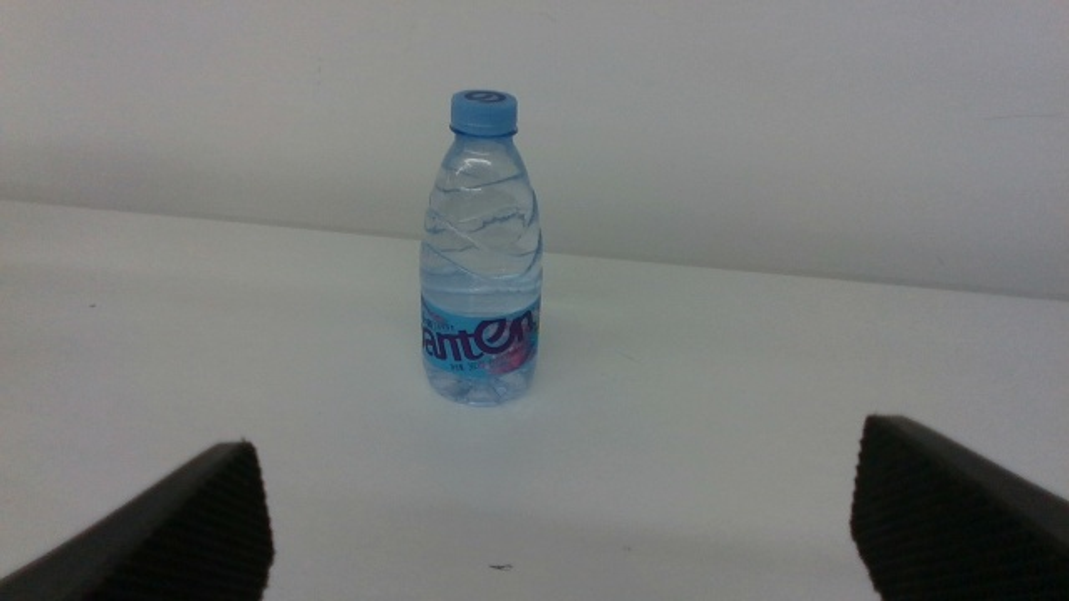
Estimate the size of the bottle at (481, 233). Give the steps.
Real size ≈ 16.2 cm
Opposite edges: (481, 90), (481, 404)
Size in pixels = 404 - 90 = 314 px
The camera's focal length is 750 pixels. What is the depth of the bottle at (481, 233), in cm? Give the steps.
Distance from the camera = focal length · real size / size in pixels = 750 · 16.2 / 314 = 38.7 cm
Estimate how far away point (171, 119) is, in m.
0.610
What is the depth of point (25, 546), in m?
0.309
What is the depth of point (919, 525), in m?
0.103
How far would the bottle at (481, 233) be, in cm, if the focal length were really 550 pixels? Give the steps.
Distance from the camera = focal length · real size / size in pixels = 550 · 16.2 / 314 = 28.4 cm
